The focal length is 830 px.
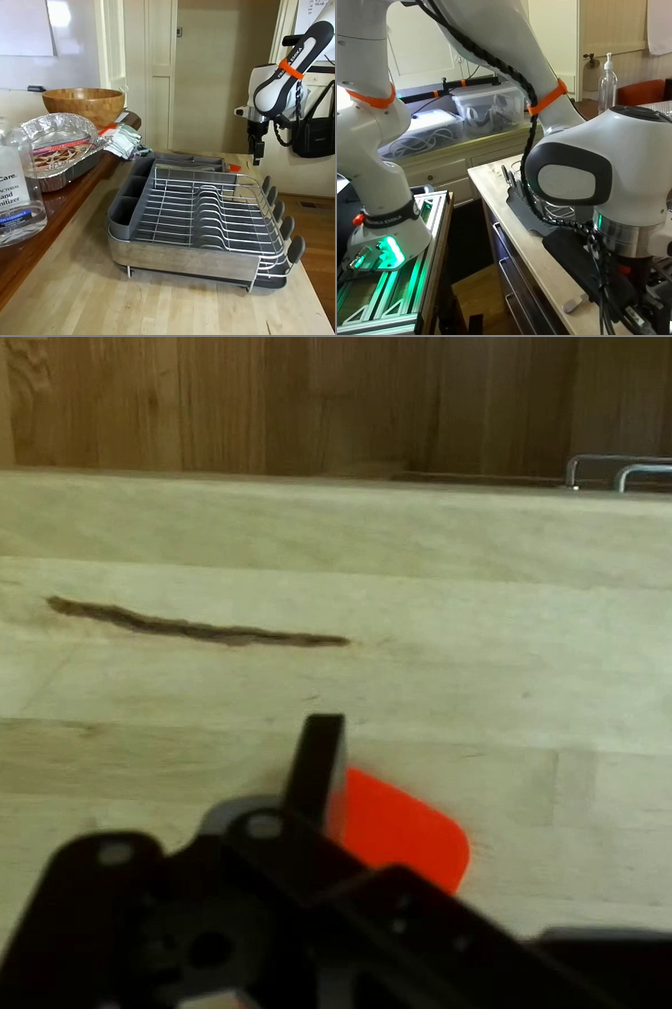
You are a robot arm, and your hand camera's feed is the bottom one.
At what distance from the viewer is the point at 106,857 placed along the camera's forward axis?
0.355 feet

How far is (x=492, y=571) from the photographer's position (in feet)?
0.707

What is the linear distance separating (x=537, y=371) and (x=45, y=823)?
95.1 centimetres

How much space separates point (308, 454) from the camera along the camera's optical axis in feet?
3.628

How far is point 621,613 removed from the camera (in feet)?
0.701

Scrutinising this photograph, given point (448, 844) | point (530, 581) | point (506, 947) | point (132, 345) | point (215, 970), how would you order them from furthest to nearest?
1. point (132, 345)
2. point (448, 844)
3. point (530, 581)
4. point (215, 970)
5. point (506, 947)

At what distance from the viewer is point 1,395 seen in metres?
1.146

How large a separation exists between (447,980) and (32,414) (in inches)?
47.35

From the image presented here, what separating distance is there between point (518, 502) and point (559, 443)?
0.914 m

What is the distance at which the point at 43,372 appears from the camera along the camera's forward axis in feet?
3.703

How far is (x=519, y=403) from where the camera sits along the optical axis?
1.048 m

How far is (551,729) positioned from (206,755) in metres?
0.097

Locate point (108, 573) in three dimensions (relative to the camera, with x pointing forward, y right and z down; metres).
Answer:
(0.230, -0.061, -0.027)

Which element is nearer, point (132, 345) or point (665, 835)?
point (665, 835)

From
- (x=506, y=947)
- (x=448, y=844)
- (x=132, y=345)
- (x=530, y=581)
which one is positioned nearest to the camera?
(x=506, y=947)

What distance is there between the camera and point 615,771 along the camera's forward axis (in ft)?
0.742

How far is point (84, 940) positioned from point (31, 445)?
1.178m

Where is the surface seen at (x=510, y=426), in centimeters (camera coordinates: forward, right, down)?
(105.7, 22.5, -32.0)

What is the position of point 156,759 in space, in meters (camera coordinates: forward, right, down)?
(0.244, -0.051, 0.025)

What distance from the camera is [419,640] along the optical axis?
223 millimetres

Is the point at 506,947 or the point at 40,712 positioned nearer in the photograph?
the point at 506,947

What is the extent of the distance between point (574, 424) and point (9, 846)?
0.958 m

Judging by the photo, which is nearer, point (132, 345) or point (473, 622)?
point (473, 622)
